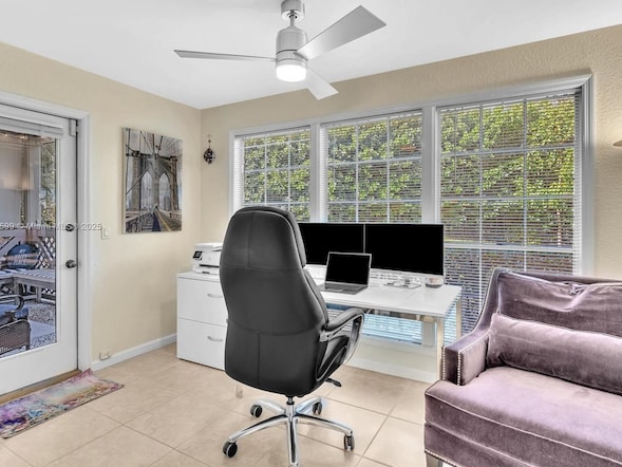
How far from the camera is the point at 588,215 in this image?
2.34 m

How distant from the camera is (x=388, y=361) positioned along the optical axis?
9.68 ft

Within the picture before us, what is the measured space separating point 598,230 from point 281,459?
2317 millimetres

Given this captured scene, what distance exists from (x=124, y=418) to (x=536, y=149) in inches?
127

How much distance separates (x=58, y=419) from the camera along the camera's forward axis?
2.23m

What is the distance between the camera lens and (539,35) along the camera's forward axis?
236 centimetres

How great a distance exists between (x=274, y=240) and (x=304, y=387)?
0.70m

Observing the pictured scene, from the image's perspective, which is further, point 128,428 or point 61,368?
point 61,368

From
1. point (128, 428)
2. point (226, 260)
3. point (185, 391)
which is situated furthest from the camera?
point (185, 391)

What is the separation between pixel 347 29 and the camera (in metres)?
1.63

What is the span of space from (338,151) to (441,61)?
105 cm

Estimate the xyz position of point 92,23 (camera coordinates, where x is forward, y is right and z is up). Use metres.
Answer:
(2.16, -1.32, 1.27)

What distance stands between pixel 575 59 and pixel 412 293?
183 cm

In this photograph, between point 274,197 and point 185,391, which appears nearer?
point 185,391

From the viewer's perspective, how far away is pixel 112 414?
2.30 metres

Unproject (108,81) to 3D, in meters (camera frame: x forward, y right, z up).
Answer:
(3.01, -1.70, 1.27)

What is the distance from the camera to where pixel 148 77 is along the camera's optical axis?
2.99 meters

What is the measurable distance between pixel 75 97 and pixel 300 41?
1.98 m

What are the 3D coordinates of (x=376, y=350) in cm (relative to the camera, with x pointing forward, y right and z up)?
(300, 53, -95)

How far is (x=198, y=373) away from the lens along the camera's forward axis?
293 centimetres

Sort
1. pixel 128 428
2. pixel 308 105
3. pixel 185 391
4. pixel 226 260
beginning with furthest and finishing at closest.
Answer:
pixel 308 105
pixel 185 391
pixel 128 428
pixel 226 260

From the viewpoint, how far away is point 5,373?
2.53 m

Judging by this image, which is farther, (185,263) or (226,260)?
(185,263)
